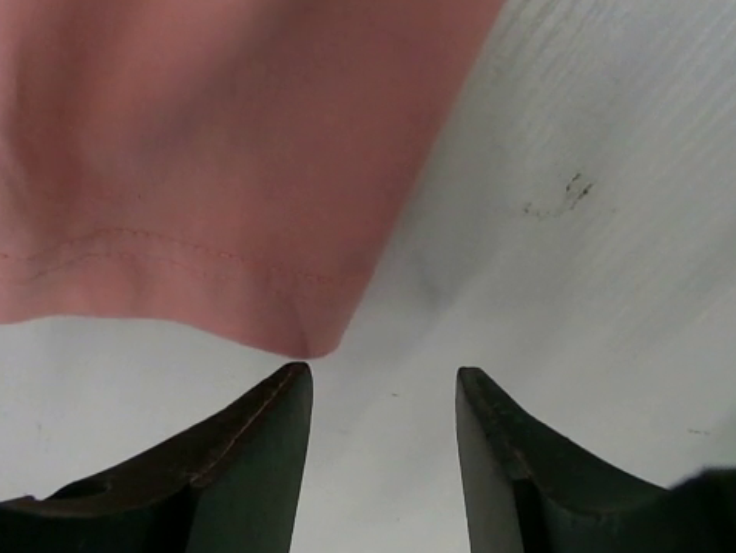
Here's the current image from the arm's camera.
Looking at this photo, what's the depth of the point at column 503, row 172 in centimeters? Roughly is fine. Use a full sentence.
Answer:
Seen from the camera, the point at column 503, row 172 lies at a depth of 14 cm.
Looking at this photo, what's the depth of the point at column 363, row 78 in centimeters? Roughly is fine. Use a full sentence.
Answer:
Seen from the camera, the point at column 363, row 78 lies at a depth of 12 cm.
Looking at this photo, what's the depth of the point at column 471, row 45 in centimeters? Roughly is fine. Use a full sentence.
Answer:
Seen from the camera, the point at column 471, row 45 lies at a depth of 12 cm.
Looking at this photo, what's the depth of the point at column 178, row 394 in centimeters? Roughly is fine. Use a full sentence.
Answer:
Seen from the camera, the point at column 178, row 394 lies at a depth of 19 cm.
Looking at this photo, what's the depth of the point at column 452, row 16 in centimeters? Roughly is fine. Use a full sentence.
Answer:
Seen from the camera, the point at column 452, row 16 lies at a depth of 11 cm.
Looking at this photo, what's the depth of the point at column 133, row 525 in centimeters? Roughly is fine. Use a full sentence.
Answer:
Seen from the camera, the point at column 133, row 525 lies at a depth of 6 cm.
